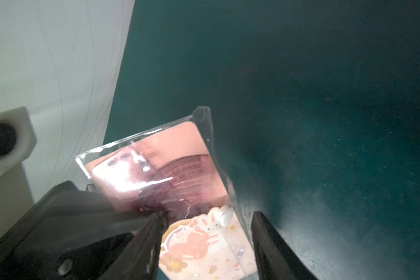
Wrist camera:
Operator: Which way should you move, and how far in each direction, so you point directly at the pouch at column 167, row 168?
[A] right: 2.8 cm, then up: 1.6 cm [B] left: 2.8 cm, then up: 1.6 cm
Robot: [B] left: 2.8 cm, then up: 1.6 cm
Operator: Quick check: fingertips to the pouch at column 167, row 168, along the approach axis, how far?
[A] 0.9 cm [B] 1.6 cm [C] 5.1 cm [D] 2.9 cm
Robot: [D] 2.9 cm
